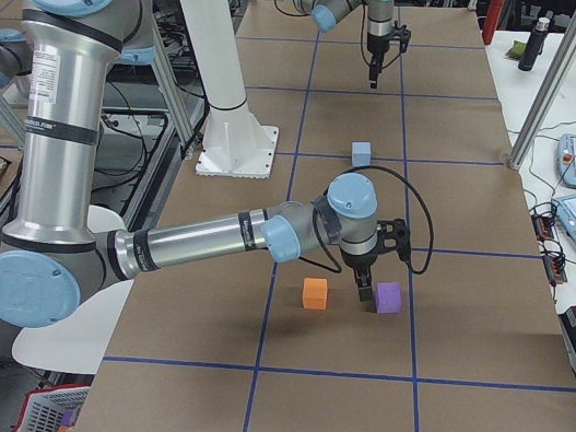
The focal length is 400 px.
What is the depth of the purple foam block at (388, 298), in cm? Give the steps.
Actual size ≈ 8.5 cm
Edge pixels: (388, 282), (388, 313)
Apparent size = 313 - 282 = 31 px
Depth = focal length * actual size / apparent size = 400 * 8.5 / 31 = 109.7 cm
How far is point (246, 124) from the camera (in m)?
1.347
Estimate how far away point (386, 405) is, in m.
0.968
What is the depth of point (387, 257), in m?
1.217
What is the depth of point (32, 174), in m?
0.550
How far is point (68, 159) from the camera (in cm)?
55.6
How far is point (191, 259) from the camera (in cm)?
75.3
